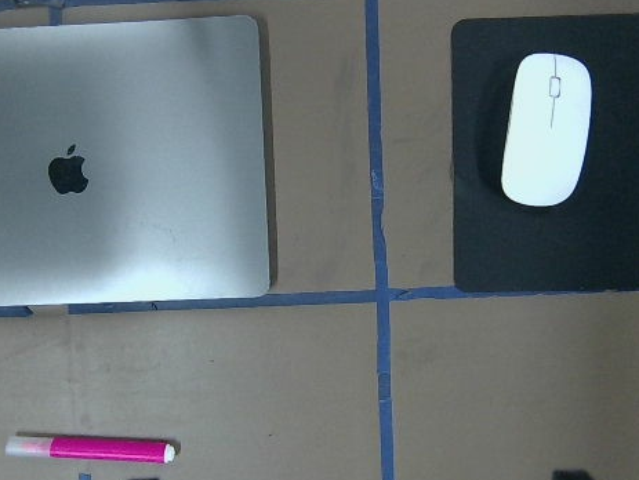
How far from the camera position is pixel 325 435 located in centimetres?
50.7

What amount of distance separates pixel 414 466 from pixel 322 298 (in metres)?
0.15

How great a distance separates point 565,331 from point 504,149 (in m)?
0.15

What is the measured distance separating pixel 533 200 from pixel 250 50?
24.1 centimetres

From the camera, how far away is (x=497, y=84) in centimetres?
49.0

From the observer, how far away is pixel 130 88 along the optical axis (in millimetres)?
488

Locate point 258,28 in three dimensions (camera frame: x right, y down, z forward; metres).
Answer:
(-0.046, -0.161, 0.488)

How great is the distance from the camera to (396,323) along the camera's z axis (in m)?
0.50

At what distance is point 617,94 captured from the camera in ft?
1.61

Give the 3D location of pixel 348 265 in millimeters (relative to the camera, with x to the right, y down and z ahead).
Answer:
(23, 20, 499)

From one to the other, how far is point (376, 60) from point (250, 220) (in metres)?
0.15

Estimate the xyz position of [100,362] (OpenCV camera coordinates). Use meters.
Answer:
(-0.175, 0.097, 0.504)

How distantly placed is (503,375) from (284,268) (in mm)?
192

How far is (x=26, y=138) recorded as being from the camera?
1.606 feet

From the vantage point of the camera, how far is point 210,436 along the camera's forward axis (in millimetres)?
507

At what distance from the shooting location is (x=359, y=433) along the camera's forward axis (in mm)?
507

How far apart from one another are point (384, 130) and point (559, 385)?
244mm

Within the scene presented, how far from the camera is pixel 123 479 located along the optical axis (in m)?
0.51
